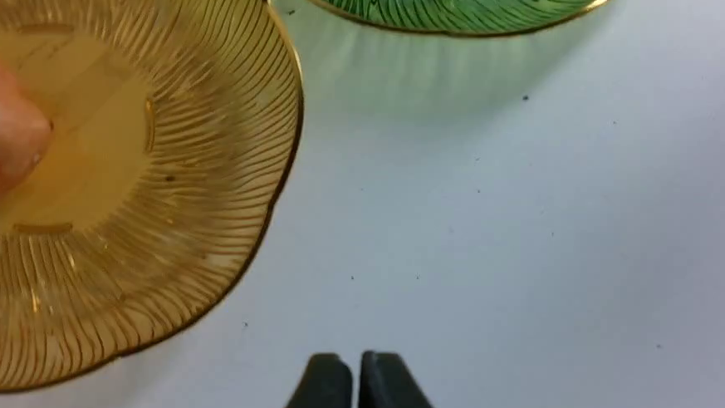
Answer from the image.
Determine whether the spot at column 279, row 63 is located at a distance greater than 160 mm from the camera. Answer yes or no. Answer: Yes.
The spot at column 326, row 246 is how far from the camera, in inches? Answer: Roughly 13.8 in from the viewpoint.
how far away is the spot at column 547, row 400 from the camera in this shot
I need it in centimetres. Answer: 34.4 cm, roughly.
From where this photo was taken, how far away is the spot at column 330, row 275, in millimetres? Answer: The camera is 349 mm from the spot at column 330, row 275.
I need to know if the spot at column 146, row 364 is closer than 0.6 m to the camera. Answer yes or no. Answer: Yes.
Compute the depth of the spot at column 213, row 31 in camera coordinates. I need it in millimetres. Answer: I'd say 342 mm.
